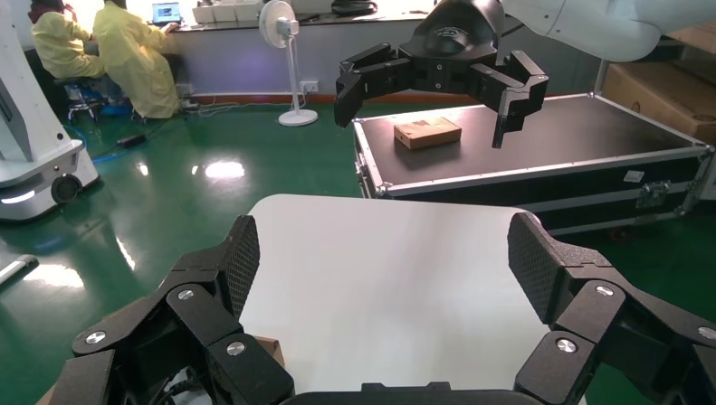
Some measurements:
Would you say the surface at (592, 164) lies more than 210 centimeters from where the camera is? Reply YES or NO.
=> NO.
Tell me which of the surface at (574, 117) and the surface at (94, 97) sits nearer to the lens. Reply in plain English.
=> Closer: the surface at (574, 117)
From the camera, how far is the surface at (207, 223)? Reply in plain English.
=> About 208 centimeters from the camera.
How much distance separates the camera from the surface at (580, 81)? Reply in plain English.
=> The camera is 314 centimeters from the surface at (580, 81).
